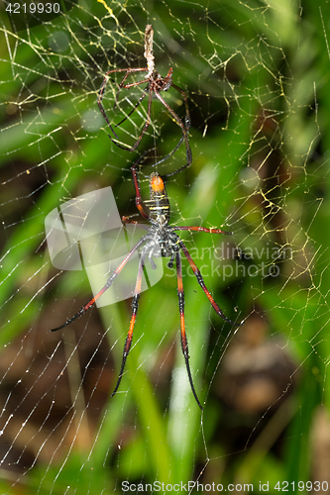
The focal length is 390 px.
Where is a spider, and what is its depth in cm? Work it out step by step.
Position in the image: (158, 247)
Edge pixels: (158, 174), (199, 406)
Size in the image = √((199 - 158)² + (406 - 174)²) = 236 px
Physical size ≈ 11.0 cm
Depth = focal length × physical size / size in the image = 390 × 11.0 / 236 = 18.2 cm
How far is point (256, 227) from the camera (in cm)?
20.8
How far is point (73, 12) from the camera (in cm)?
23.2
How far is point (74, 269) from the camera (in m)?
0.209
